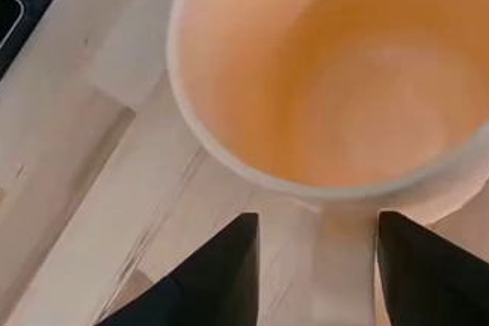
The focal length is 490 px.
**Question:** Give me the range from the camera to the light orange mug. Round it.
**Answer:** 0.16 meters.

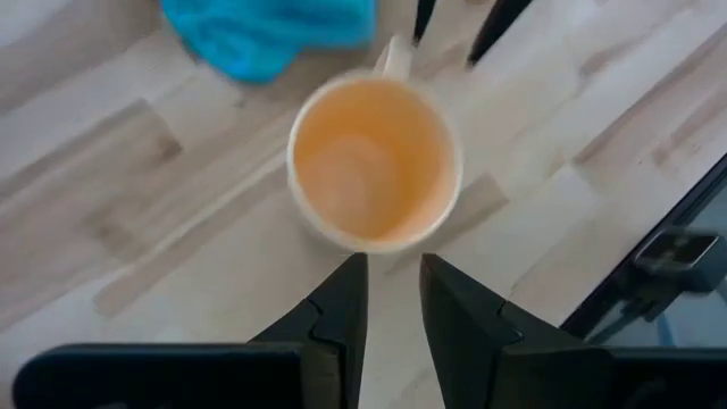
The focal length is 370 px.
**Question:** Give me the range from the camera to the mug. Round it.
**Answer:** 0.27 meters.

